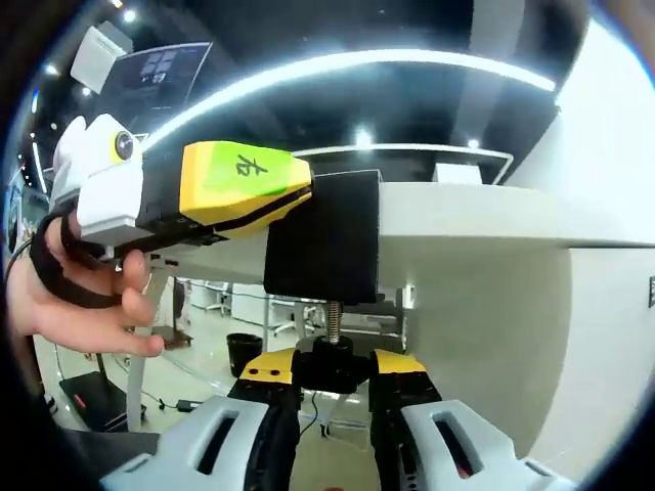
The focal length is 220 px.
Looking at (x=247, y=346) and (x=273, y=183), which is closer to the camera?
(x=273, y=183)

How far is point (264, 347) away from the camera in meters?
1.15

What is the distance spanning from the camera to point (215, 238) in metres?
0.09

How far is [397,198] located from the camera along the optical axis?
8.3 cm

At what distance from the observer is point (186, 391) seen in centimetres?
77.6

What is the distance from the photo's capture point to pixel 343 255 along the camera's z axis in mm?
81

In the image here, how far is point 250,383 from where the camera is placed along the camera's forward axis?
6.8cm

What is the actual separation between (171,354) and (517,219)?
74.07 inches

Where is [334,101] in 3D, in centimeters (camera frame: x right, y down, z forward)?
(-4.3, -181.2, 225.4)

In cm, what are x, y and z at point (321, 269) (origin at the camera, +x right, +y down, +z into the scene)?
(-0.6, 0.9, 8.2)

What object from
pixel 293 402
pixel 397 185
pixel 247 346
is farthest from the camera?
pixel 247 346

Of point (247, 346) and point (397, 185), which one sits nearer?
point (397, 185)

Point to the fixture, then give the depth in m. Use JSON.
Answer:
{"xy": [325, 251], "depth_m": 0.083}

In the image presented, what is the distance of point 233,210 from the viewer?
0.07 meters

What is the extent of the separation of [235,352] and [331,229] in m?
1.39

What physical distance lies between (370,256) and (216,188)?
58mm

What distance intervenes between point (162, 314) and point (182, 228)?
2.02 meters

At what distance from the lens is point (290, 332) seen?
7.032 feet

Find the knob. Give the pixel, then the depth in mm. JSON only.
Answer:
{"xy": [332, 363], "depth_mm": 92}
